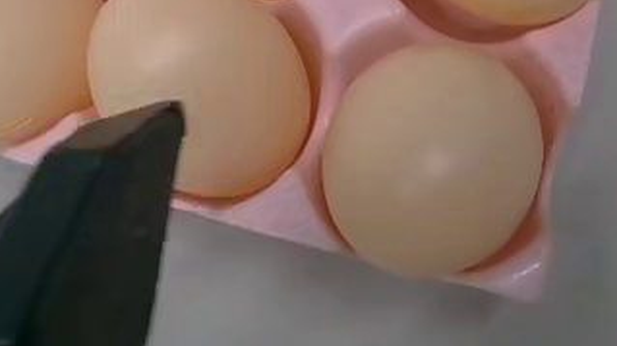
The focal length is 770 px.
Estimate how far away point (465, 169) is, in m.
0.11
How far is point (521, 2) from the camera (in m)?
0.13
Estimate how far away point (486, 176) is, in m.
0.12
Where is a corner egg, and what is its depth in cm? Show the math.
Pixel: (432, 159)
Edges: (432, 45), (432, 275)
Size in the image = 275 - 45 = 230 px
True size ~ 3.7 cm
Distance from the camera = focal length * true size / size in the image = 770 * 3.7 / 230 = 12.4 cm
